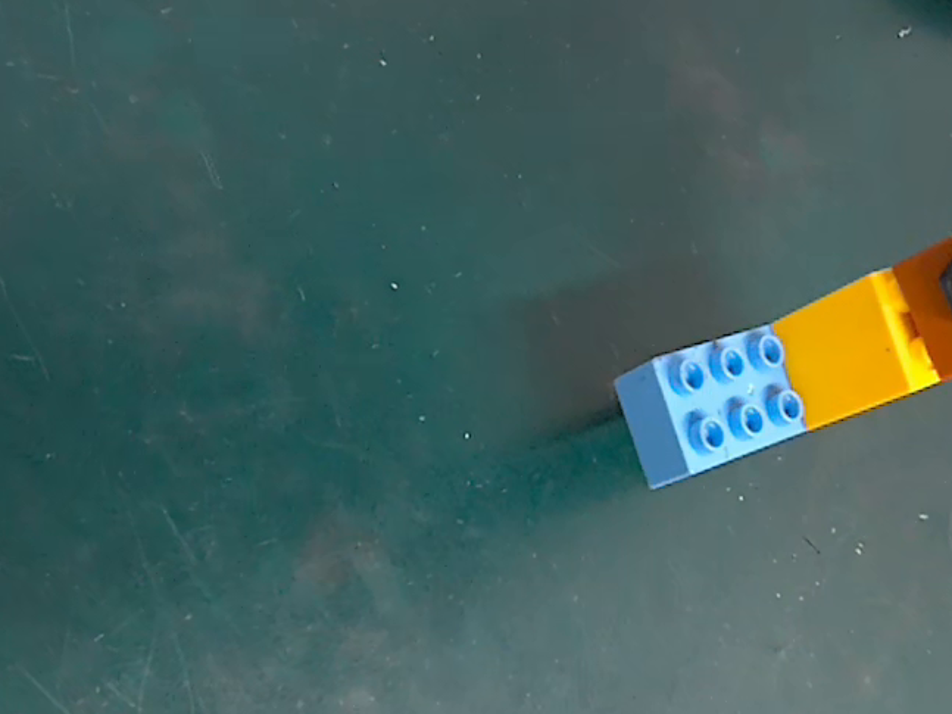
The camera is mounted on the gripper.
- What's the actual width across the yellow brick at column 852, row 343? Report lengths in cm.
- 3.5 centimetres
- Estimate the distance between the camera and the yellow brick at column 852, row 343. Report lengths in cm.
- 26.8 centimetres
